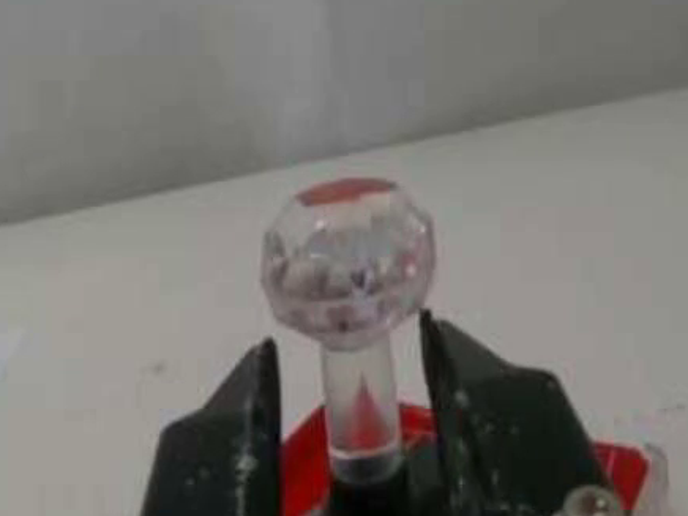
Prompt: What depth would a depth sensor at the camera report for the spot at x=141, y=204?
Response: 0.508 metres, roughly.

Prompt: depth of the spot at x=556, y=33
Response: Estimated at 0.531 metres.

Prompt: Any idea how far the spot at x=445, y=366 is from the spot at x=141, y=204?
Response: roughly 0.417 metres

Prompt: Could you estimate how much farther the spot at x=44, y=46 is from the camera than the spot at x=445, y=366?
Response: Roughly 0.386 metres farther from the camera.

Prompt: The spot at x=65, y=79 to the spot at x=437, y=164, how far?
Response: That's roughly 0.254 metres.

